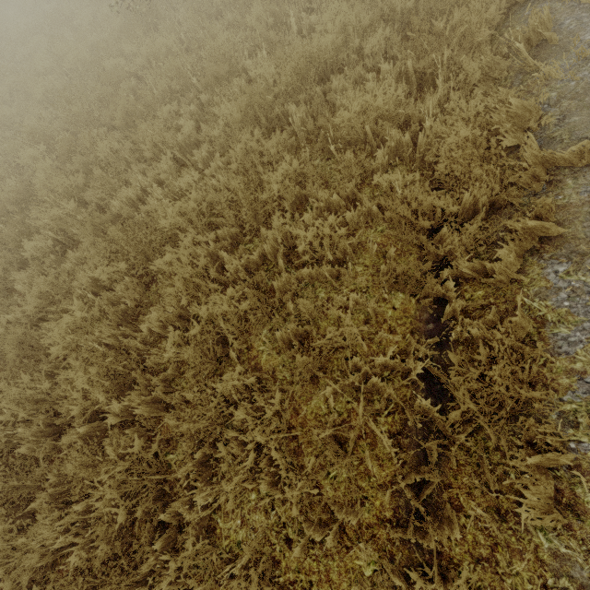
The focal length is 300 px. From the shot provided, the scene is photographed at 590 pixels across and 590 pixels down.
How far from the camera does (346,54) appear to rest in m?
4.60

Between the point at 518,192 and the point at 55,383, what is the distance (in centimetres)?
560

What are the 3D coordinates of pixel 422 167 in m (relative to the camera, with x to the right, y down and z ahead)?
(1.53, -1.53, 3.54)

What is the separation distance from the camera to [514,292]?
2.53 meters

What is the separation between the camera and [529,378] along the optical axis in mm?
2152

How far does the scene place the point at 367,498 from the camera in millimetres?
2346

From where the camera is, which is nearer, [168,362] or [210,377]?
[210,377]

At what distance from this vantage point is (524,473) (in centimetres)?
205

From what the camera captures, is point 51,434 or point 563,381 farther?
point 51,434

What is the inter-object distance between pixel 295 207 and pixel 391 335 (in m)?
2.05

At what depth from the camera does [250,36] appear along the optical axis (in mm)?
5762

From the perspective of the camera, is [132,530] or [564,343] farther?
[132,530]

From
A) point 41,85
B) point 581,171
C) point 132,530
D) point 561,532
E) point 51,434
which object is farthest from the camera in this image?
point 41,85

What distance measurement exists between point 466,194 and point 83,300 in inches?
187

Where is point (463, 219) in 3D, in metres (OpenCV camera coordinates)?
(1.75, -0.78, 3.07)

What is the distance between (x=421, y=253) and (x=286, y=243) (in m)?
1.50

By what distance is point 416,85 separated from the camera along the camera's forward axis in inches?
154

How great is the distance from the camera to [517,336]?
91.8 inches

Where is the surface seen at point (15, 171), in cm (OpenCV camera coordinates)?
(-599, -266, 632)

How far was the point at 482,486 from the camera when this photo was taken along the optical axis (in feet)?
7.05

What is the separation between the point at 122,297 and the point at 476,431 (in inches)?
161

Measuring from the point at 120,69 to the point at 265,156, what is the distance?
5.13 meters

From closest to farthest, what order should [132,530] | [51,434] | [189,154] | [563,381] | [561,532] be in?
[561,532] < [563,381] < [132,530] < [51,434] < [189,154]
